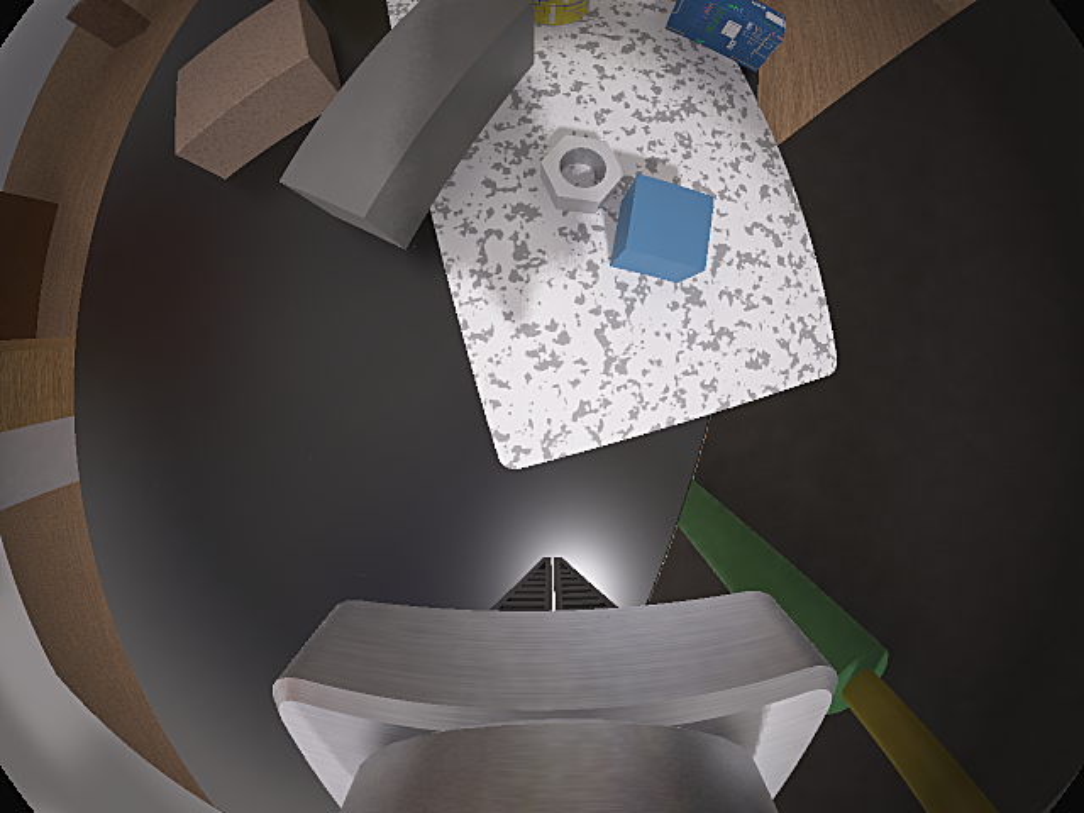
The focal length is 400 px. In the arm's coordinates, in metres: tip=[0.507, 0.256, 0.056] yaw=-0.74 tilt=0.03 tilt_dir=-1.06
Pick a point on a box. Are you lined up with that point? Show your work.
Box: at (254, 87)
Spot straight below the gripper: (544, 471)
Error right in the image ≈ -0.162 m
Error up in the image ≈ 0.237 m
Image right, in the arm's axes = (cos(yaw), sin(yaw)) = (cos(-0.74), sin(-0.74)) = (0.738, -0.674)
Image up, in the arm's axes = (-sin(yaw), cos(yaw)) = (0.674, 0.738)
Move = error right * image right + error up * image up = -0.162 * (0.738, -0.674) + 0.237 * (0.674, 0.738) = (0.040, 0.284) m
Target = tip + move = (0.507, 0.256) + (0.040, 0.284) = (0.547, 0.540) m
Length of the move = sqrt(0.040^2 + 0.284^2) = 0.287 m
Lined up (within 0.02 m)? 0.287 >= 0.02, so no
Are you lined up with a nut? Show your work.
Nut: at (590, 158)
Spot straight below the gripper: (544, 471)
Error right in the image ≈ 0.030 m
Error up in the image ≈ 0.178 m
Image right, in the arm's axes = (cos(yaw), sin(yaw)) = (cos(-0.74), sin(-0.74)) = (0.738, -0.674)
Image up, in the arm's axes = (-sin(yaw), cos(yaw)) = (0.674, 0.738)
Move = error right * image right + error up * image up = 0.030 * (0.738, -0.674) + 0.178 * (0.674, 0.738) = (0.142, 0.111) m
Target = tip + move = (0.507, 0.256) + (0.142, 0.111) = (0.649, 0.367) m
Length of the move = sqrt(0.142^2 + 0.111^2) = 0.180 m
Lined up (within 0.02 m)? 0.180 >= 0.02, so no
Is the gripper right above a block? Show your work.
Block: at (414, 112)
Spot straight below the gripper: (544, 471)
Error right in the image ≈ -0.055 m
Error up in the image ≈ 0.181 m
Image right, in the arm's axes = (cos(yaw), sin(yaw)) = (cos(-0.74), sin(-0.74)) = (0.738, -0.674)
Image up, in the arm's axes = (-sin(yaw), cos(yaw)) = (0.674, 0.738)
Move = error right * image right + error up * image up = -0.055 * (0.738, -0.674) + 0.181 * (0.674, 0.738) = (0.081, 0.171) m
Target = tip + move = (0.507, 0.256) + (0.081, 0.171) = (0.588, 0.427) m
Length of the move = sqrt(0.081^2 + 0.171^2) = 0.189 m
Lined up (within 0.02 m)? 0.189 >= 0.02, so no
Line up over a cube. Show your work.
Cube: at (663, 231)
Spot straight below the gripper: (544, 471)
Error right in the image ≈ 0.058 m
Error up in the image ≈ 0.125 m
Image right, in the arm's axes = (cos(yaw), sin(yaw)) = (cos(-0.74), sin(-0.74)) = (0.738, -0.674)
Image up, in the arm's axes = (-sin(yaw), cos(yaw)) = (0.674, 0.738)
Move = error right * image right + error up * image up = 0.058 * (0.738, -0.674) + 0.125 * (0.674, 0.738) = (0.127, 0.053) m
Target = tip + move = (0.507, 0.256) + (0.127, 0.053) = (0.634, 0.309) m
Length of the move = sqrt(0.127^2 + 0.053^2) = 0.138 m
Lined up before the move (within 0.02 m)? 0.138 >= 0.02, so no
